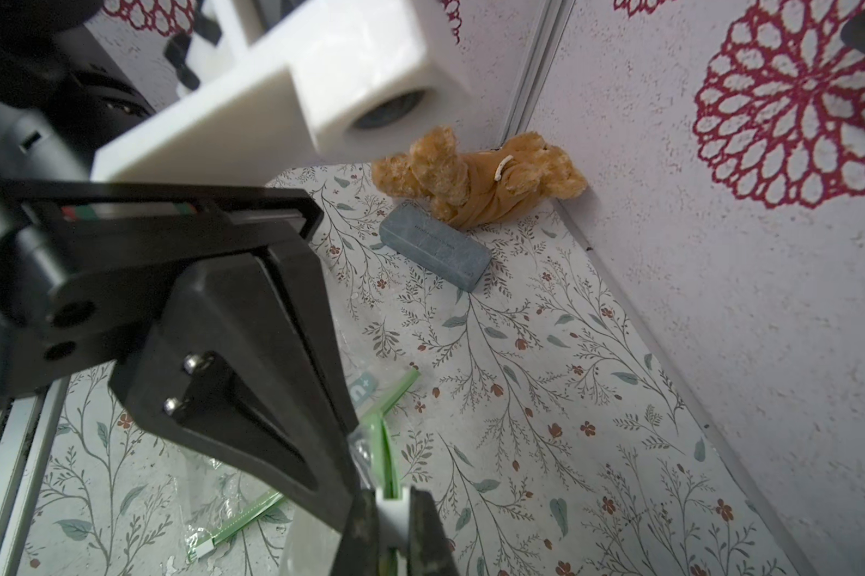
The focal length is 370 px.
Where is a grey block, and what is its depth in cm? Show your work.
Pixel: (414, 234)
Opposite edges: (386, 217), (483, 273)
Apparent size = sqrt((483 - 386)**2 + (273 - 217)**2) = 112 px
Actual size ~ 16.2 cm
Distance = focal length * actual size / apparent size = 370 * 16.2 / 112 = 53.5 cm
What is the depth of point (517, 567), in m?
0.348
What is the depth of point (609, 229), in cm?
59.0
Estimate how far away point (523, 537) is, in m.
0.362
